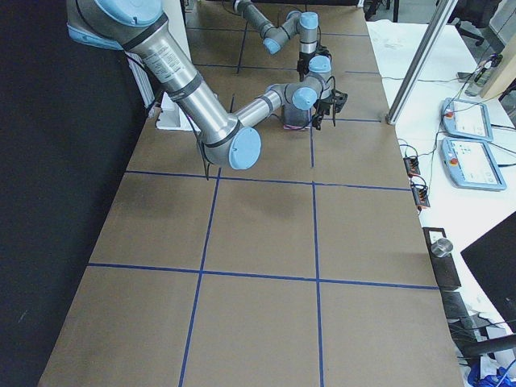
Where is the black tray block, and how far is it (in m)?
(444, 269), 1.066 m
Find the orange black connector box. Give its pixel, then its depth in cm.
(411, 163), 138.2 cm
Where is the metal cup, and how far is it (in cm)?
(440, 247), 108.0 cm
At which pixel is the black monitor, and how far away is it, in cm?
(492, 259), 88.2 cm
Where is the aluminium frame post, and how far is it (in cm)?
(440, 14), 102.6 cm
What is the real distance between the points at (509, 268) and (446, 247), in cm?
26.0
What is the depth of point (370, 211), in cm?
116.5
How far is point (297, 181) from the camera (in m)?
1.24
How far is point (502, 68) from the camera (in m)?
1.58
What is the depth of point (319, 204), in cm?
118.2
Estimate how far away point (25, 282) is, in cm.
87.6
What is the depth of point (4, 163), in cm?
74.9
